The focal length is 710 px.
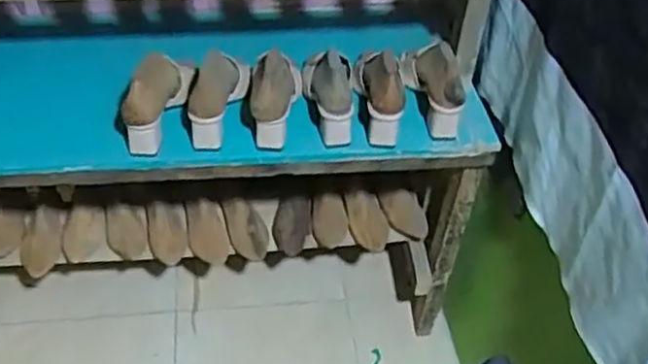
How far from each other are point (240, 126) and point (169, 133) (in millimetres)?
123

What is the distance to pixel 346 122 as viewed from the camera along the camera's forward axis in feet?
3.848

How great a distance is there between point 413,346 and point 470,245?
1.097 feet

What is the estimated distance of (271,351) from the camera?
1.642 m

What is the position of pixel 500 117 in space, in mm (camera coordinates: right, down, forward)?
(326, -118, 1311)

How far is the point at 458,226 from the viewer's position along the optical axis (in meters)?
1.408

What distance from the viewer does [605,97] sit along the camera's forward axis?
92.9 cm

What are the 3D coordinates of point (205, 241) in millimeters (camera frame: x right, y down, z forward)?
(-253, 126, 1510)

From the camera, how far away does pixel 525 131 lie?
46.44 inches

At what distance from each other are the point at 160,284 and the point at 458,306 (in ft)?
2.393

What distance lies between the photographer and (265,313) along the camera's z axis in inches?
67.85

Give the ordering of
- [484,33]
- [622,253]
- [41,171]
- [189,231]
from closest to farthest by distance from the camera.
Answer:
[622,253], [41,171], [484,33], [189,231]

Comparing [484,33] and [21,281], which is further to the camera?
[21,281]

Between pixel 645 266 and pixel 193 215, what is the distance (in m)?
0.958

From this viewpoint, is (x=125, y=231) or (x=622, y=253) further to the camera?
(x=125, y=231)

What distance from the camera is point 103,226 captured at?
59.70 inches

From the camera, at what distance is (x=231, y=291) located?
69.57 inches

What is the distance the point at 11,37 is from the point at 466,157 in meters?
0.903

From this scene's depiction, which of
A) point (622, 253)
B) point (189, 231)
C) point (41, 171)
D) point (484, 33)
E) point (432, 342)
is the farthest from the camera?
point (432, 342)

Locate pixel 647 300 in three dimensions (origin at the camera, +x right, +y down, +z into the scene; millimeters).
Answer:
(363, 133, 802)

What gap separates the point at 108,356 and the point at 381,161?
0.833 m

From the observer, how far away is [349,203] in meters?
1.610

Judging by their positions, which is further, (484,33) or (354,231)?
(354,231)
